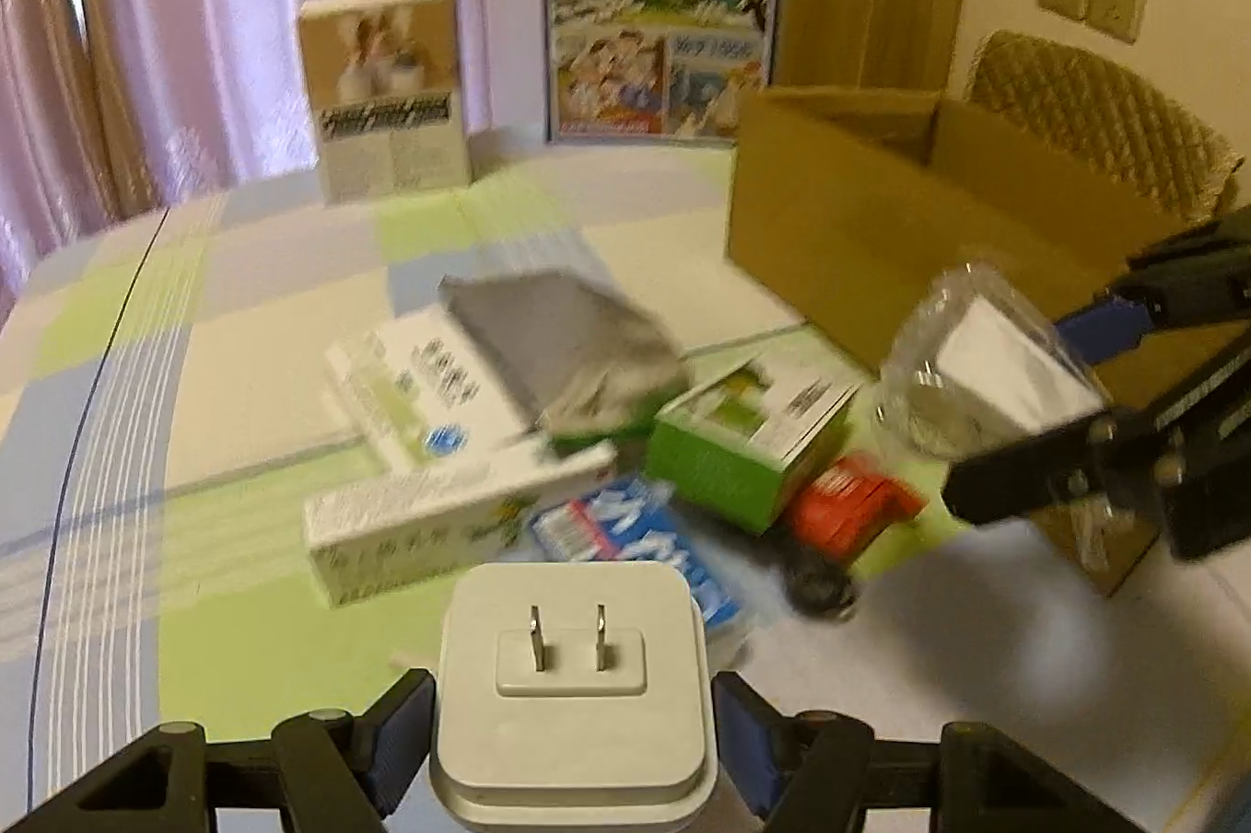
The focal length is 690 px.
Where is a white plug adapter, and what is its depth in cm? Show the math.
Position in the image: (575, 723)
Endpoints: (437, 702), (709, 697)
Size in the image = sqrt((709 - 437)**2 + (702 - 697)**2) = 272 px
Physical size ~ 5.6 cm
Distance = focal length * physical size / size in the image = 690 * 5.6 / 272 = 14.2 cm
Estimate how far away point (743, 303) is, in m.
0.423
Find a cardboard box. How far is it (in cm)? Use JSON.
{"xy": [856, 191], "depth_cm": 31.9}
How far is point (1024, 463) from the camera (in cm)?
13.3
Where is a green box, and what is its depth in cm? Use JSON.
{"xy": [749, 436], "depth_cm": 25.9}
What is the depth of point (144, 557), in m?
0.286
